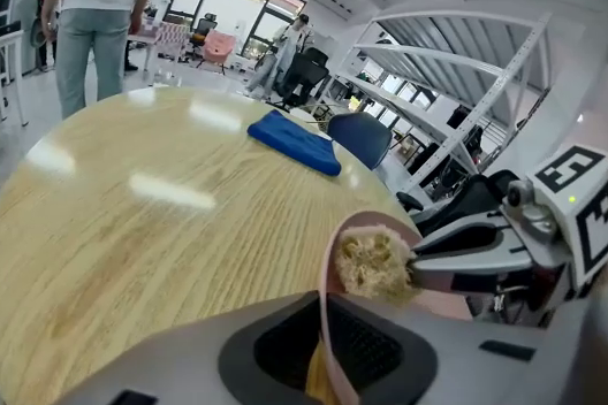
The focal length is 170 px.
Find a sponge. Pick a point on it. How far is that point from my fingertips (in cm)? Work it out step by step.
Where the fingertips would meet: at (332, 287), depth ≈ 11.0 cm
Sponge: at (371, 256), depth ≈ 13.1 cm
Forward = object depth - fingertip depth = 13.1 - 11.0 = 2.1 cm
Right of the fingertips ≈ 3.2 cm
Down from the fingertips ≈ -1.6 cm
Straight-line distance = sqrt(forward^2 + right^2 + down^2) = sqrt(2.1^2 + 3.2^2 + (-1.6)^2) = 4.1 cm
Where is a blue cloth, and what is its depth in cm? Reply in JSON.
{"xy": [273, 129], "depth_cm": 26.6}
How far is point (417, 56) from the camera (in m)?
1.036
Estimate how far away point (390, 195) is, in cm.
40.4
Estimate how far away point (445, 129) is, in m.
0.738
